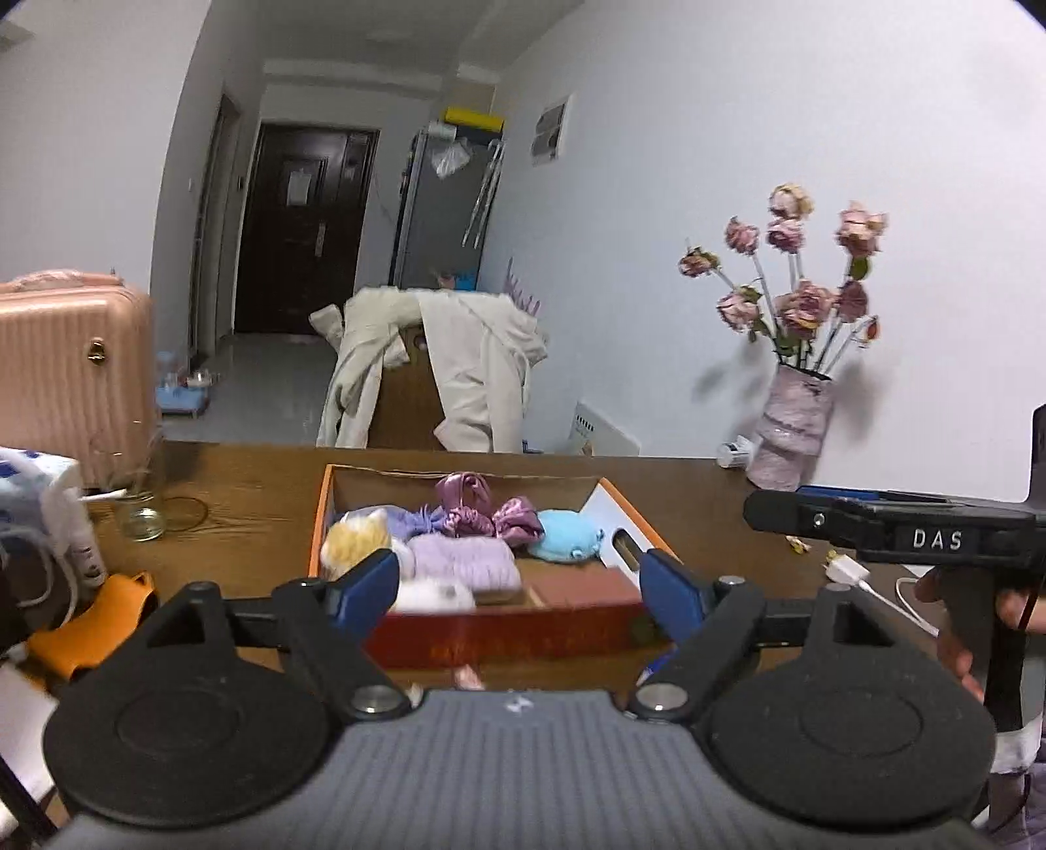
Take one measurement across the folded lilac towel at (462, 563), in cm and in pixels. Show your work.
True size ≈ 9.3 cm
Edges: (415, 560), (517, 568)
Apparent size = √((517 − 415)² + (568 − 560)²) = 102 px
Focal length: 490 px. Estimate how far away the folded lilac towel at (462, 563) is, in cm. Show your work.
Distance = focal length × true size ÷ apparent size = 490 × 9.3 ÷ 102 = 44.7 cm
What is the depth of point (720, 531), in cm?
66.4
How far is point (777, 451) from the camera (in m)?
0.821
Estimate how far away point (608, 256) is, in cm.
161.2
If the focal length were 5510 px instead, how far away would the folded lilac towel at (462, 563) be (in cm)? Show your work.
Distance = focal length × true size ÷ apparent size = 5510 × 9.3 ÷ 102 = 502.4 cm
